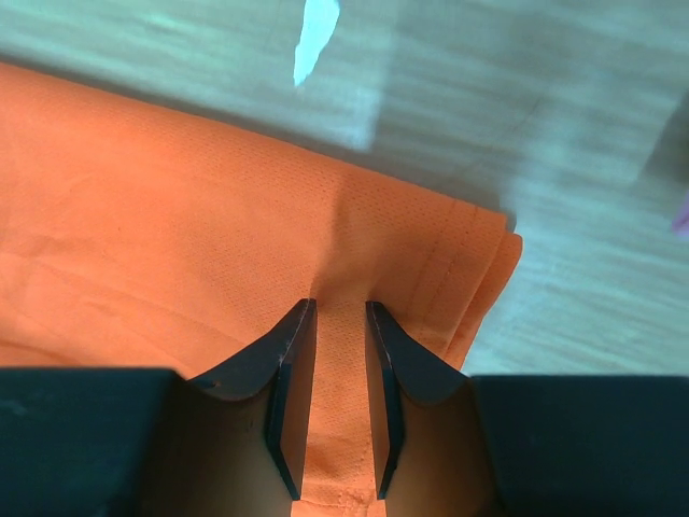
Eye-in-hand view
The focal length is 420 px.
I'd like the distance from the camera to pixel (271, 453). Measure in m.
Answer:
Approx. 0.068 metres.
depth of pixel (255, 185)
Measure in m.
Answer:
Approx. 0.139 metres.
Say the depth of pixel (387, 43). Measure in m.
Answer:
Approx. 0.117 metres.
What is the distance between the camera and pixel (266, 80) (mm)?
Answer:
Approx. 129 millimetres.
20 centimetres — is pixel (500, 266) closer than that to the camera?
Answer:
Yes.
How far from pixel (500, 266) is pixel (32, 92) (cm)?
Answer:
Approx. 16.8 centimetres.
